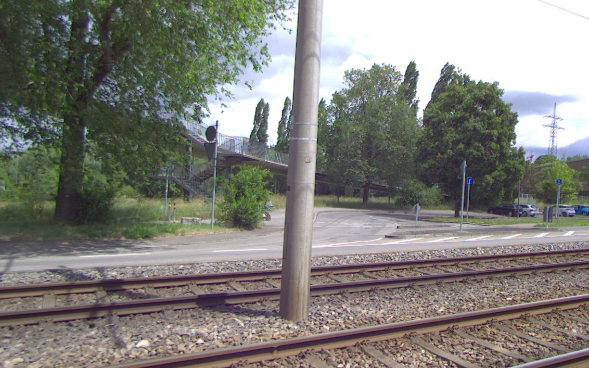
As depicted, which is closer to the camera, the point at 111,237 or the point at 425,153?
the point at 111,237

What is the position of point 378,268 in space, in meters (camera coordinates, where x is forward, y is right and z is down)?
(9.24, 1.69, 1.61)

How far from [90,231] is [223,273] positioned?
861 centimetres

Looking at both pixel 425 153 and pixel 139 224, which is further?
pixel 425 153

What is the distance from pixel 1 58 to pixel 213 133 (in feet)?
22.6

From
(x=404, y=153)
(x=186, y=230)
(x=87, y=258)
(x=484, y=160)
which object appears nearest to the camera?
(x=87, y=258)

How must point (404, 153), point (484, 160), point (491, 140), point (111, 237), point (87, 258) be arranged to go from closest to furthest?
point (87, 258) → point (111, 237) → point (491, 140) → point (484, 160) → point (404, 153)

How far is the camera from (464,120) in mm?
34895

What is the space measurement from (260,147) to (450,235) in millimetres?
17239

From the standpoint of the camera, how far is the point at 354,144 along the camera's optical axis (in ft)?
151

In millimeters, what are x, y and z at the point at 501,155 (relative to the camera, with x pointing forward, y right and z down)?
(35717, 16188, -2148)

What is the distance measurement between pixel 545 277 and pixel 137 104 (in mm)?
12034

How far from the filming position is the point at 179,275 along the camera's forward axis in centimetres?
774

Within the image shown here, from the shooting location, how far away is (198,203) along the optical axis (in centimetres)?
2823

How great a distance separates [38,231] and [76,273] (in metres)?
8.00

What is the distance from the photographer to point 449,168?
35052mm

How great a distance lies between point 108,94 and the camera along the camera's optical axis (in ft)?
54.7

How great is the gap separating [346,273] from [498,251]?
4627 mm

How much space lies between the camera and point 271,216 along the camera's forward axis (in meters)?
25.3

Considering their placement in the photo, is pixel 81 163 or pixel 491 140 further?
pixel 491 140

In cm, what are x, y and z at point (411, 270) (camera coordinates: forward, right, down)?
(794, 202, 142)

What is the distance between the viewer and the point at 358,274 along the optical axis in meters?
8.58

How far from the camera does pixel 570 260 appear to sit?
9.92 m
